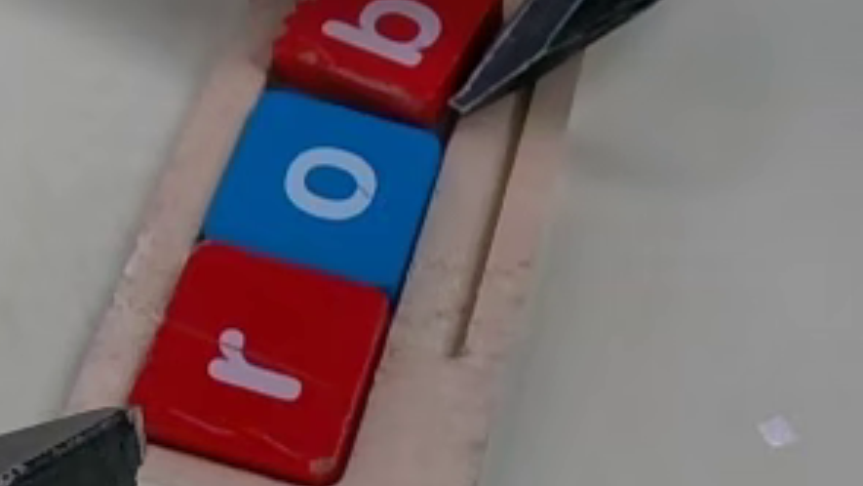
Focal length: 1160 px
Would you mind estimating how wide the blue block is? ~32 millimeters
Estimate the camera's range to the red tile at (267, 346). ~171 millimeters
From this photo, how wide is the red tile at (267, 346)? ~32 millimeters
